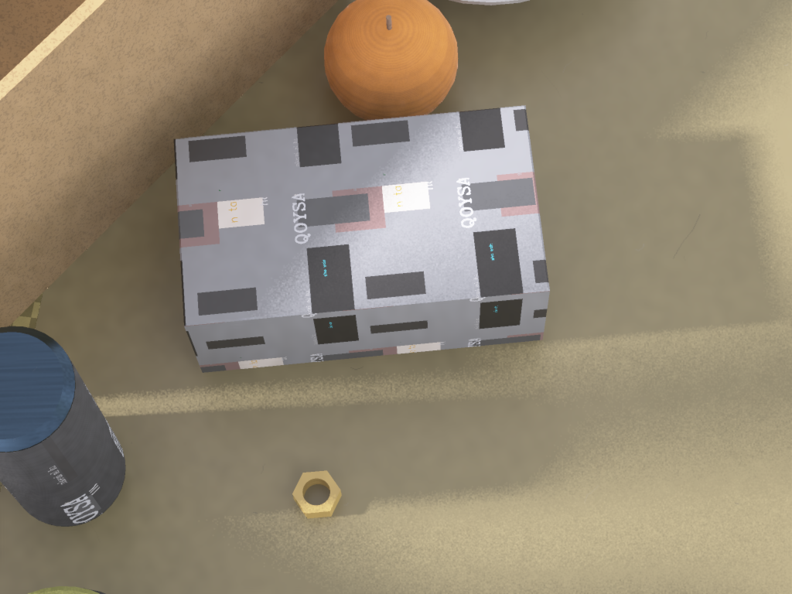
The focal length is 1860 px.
What is the longest measurement of the box? Measure in mm.
162
Width of the box please. Measure in mm.
111
How wide does the nut measure? Measure in mm.
22
